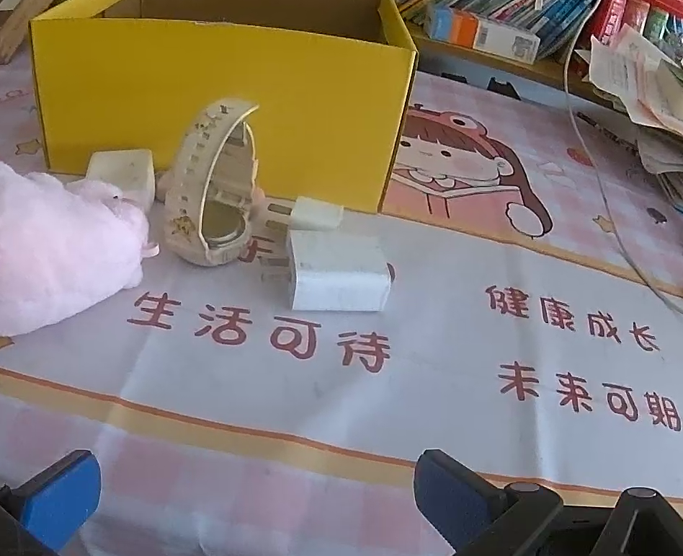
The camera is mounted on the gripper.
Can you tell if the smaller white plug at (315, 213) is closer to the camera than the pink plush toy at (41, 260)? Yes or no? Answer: no
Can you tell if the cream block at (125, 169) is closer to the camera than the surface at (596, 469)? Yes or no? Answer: no
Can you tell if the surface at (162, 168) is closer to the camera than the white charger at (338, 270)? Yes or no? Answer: no
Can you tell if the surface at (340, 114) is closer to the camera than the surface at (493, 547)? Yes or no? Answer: no
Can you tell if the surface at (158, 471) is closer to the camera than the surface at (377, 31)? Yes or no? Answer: yes
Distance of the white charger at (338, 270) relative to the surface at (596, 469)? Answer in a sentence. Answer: The straight-line distance between the surface at (596, 469) and the white charger at (338, 270) is 169 mm.
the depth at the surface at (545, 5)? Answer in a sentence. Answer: In this image, the depth of the surface at (545, 5) is roughly 629 mm.
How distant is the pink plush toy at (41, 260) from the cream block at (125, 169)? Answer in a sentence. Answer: As the crow flies, the cream block at (125, 169) to the pink plush toy at (41, 260) is 117 mm.
